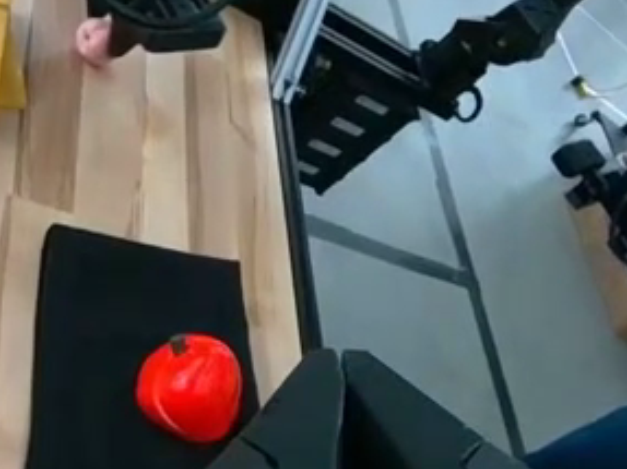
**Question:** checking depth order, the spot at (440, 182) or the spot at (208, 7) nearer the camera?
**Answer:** the spot at (208, 7)

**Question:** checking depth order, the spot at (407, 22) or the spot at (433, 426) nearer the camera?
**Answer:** the spot at (433, 426)

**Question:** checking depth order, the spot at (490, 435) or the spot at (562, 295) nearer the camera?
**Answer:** the spot at (490, 435)

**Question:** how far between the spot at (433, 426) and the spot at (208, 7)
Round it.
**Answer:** 0.4 m

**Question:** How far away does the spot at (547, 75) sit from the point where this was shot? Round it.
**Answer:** 4.3 m

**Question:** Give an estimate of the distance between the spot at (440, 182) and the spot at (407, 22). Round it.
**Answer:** 0.8 m

